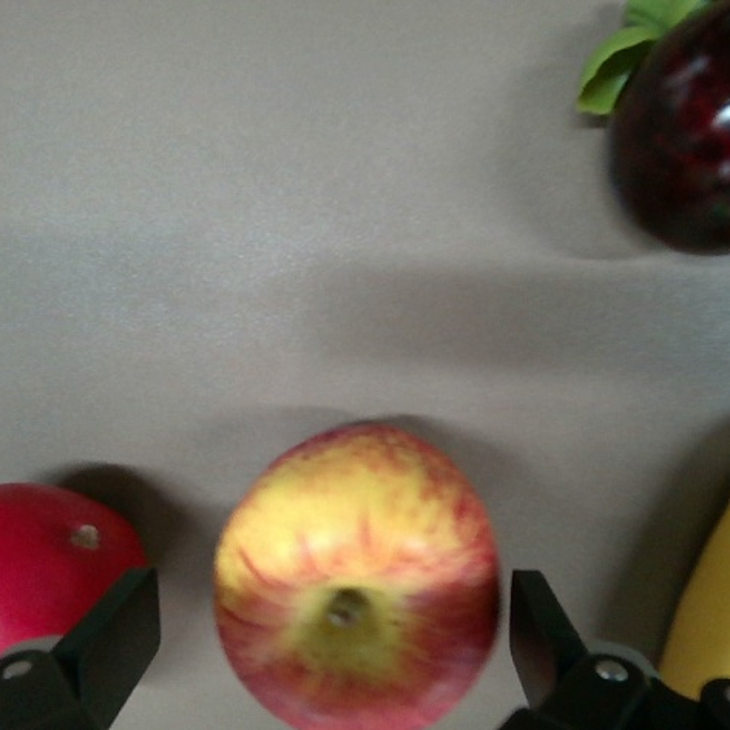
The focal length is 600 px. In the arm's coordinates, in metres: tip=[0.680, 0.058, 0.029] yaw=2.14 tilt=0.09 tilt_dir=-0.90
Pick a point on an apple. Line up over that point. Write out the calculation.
Apple: pixel (358, 602)
Where the gripper would land: (334, 603)
Offset right in the image ≈ 0.010 m
Offset up in the image ≈ 0.015 m
Image right, in the arm's axes = (cos(yaw), sin(yaw)) = (cos(2.14), sin(2.14)) = (-0.539, 0.842)
Image up, in the arm's axes = (-sin(yaw), cos(yaw)) = (-0.842, -0.539)
Move = offset right × image right + offset up × image up = 0.010 × (-0.539, 0.842) + 0.015 × (-0.842, -0.539) = (-0.018, 0.000) m
Target = tip + move = (0.680, 0.058) + (-0.018, 0.000) = (0.662, 0.058) m
Length of the move = √((-0.018)² + 0.000²) = 0.018 m
Lined up already (within 0.02 m)? 0.018 < 0.02, so yes
